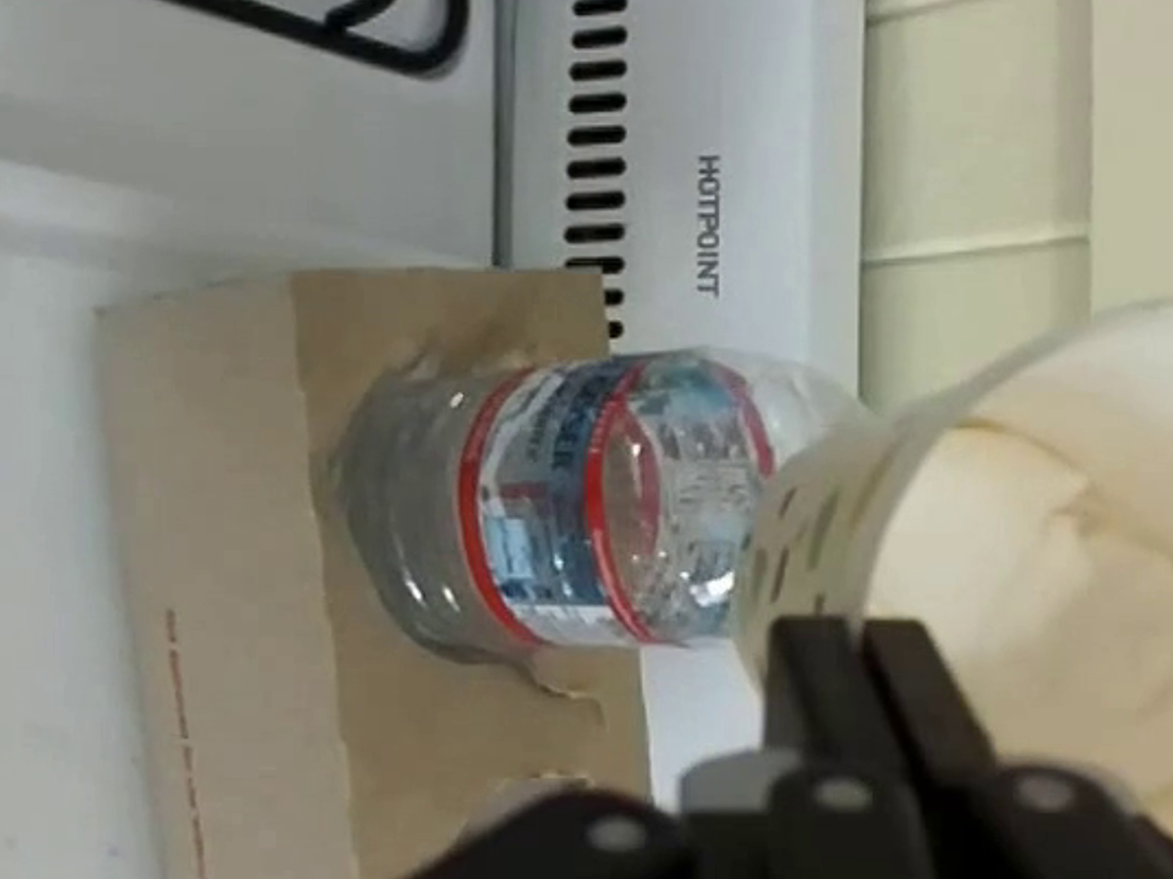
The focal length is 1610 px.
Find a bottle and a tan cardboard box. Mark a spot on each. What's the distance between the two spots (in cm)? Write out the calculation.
Bottle: at (553, 487), depth: about 32.7 cm
Tan cardboard box: at (338, 744), depth: about 34.9 cm
Gap in the image plane: about 7.2 cm
Depth gap = 34.9 - 32.7 = 2.2 cm
Total distance = sqrt(gap in the image plane^2 + depth gap^2) = sqrt(7.2^2 + 2.2^2) = 7.5 cm
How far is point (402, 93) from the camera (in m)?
0.523
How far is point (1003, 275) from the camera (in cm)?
50.6
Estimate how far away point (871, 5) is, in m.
0.537
